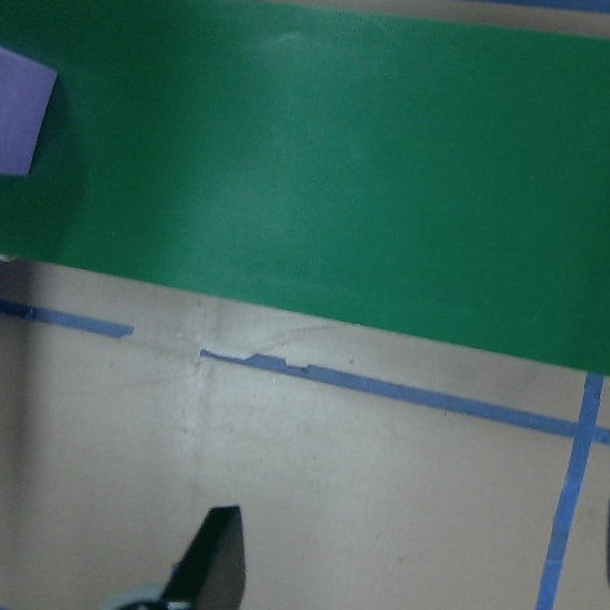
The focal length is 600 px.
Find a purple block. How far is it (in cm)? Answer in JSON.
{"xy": [5, 87], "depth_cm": 30.3}
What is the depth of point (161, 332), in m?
0.407
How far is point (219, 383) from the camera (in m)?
0.403
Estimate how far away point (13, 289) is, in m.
0.427
